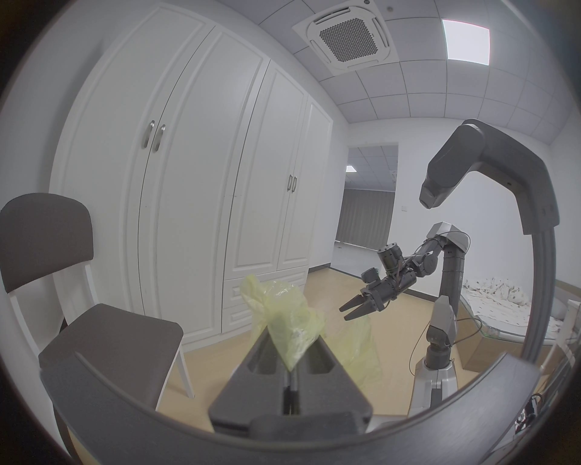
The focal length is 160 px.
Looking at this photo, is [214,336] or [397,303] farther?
[397,303]

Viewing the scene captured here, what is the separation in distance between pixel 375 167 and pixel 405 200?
285.7 centimetres

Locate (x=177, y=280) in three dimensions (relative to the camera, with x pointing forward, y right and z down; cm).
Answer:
(58.9, -50.3, 20.9)

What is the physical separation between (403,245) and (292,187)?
2081mm

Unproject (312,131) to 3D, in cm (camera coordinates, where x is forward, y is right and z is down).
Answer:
(106.2, 17.0, -77.3)

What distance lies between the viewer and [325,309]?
1440 millimetres

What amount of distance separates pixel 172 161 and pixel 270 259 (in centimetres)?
76.0

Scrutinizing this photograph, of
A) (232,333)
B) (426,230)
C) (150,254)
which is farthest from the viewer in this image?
(426,230)

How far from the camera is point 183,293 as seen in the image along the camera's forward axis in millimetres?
619

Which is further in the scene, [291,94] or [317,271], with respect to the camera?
[317,271]

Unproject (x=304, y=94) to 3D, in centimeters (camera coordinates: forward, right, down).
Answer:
(91.4, 10.2, -101.0)

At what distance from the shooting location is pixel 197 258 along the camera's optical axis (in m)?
0.652

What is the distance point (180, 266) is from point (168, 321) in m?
0.270

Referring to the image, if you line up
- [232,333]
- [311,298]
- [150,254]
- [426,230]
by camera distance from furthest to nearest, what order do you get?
[426,230]
[311,298]
[232,333]
[150,254]

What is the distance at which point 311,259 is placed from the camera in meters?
2.494

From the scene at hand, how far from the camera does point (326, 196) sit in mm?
2448

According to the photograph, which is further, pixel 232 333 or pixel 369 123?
pixel 369 123

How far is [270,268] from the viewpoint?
40.42 inches

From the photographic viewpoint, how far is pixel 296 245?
118.4cm

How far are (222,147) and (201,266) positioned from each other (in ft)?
1.847

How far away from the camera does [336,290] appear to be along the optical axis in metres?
1.940

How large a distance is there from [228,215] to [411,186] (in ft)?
8.571

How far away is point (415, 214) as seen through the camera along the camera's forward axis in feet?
6.505
